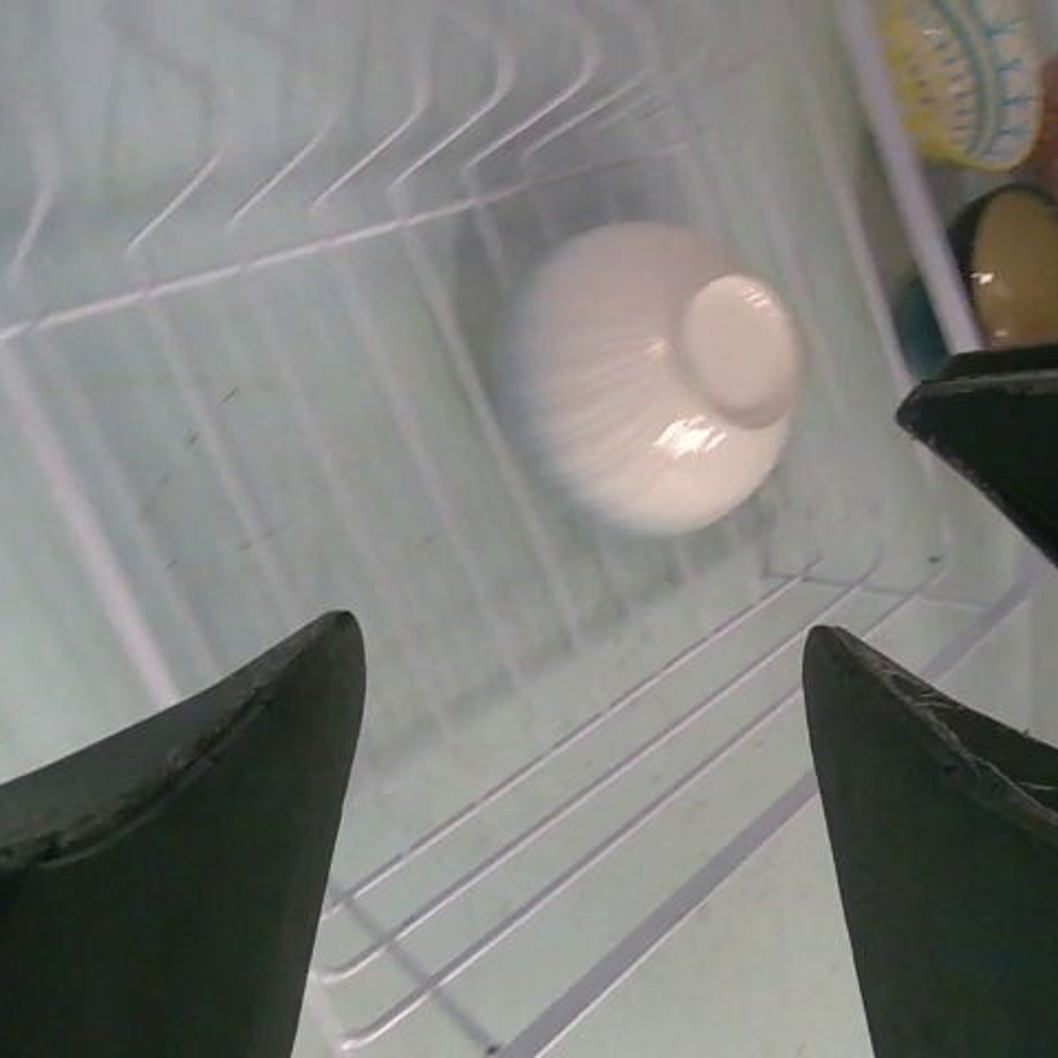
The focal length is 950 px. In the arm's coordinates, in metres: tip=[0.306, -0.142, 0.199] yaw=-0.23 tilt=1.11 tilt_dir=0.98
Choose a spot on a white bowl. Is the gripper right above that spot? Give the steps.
White bowl: at (646, 347)
Going straight down, the gripper lands at: (247, 645)
Gap right in the picture ≈ 0.101 m
Gap up in the picture ≈ 0.096 m
Picture right, in the arm's axes = (cos(yaw), sin(yaw)) = (cos(-0.23), sin(-0.23)) = (0.974, -0.228)
Picture up, in the arm's axes = (-sin(yaw), cos(yaw)) = (0.228, 0.974)
Move = gap right × picture right + gap up × picture up = 0.101 × (0.974, -0.228) + 0.096 × (0.228, 0.974) = (0.120, 0.070) m
Target = tip + move = (0.306, -0.142) + (0.120, 0.070) = (0.426, -0.072) m
Distance to move = √(0.120² + 0.070²) = 0.139 m
Lined up (within 0.02 m)? 0.139 ≥ 0.02, so no
